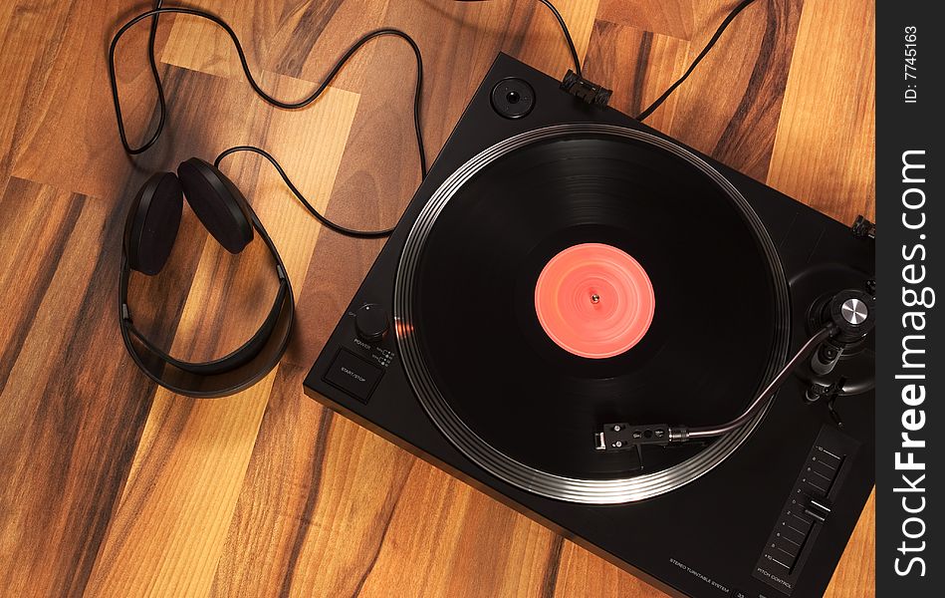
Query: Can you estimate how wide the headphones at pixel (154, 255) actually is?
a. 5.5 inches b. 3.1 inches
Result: a.
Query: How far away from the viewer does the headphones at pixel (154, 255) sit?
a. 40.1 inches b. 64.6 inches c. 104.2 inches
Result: a.
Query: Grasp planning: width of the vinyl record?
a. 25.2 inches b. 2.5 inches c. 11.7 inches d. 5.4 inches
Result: c.
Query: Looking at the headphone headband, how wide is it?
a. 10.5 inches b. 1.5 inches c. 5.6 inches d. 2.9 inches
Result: c.
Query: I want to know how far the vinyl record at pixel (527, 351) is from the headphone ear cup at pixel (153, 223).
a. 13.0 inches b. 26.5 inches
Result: a.
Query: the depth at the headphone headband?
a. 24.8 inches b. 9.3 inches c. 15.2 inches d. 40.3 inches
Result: d.
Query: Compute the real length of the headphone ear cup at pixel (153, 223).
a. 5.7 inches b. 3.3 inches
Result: b.
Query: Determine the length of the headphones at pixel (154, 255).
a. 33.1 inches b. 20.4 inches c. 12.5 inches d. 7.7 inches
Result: d.
